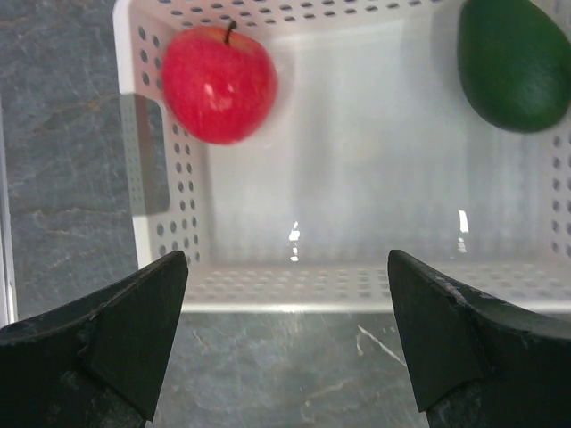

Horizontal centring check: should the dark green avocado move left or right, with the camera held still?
left
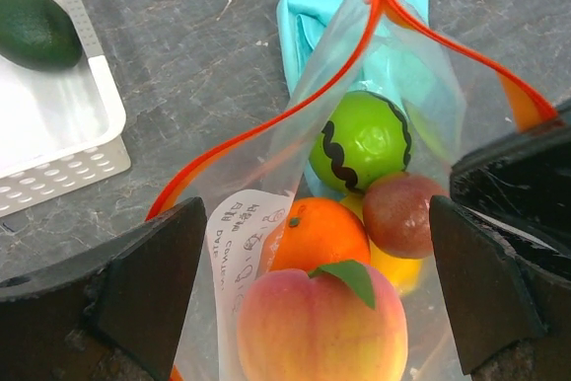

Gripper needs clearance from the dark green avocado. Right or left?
right
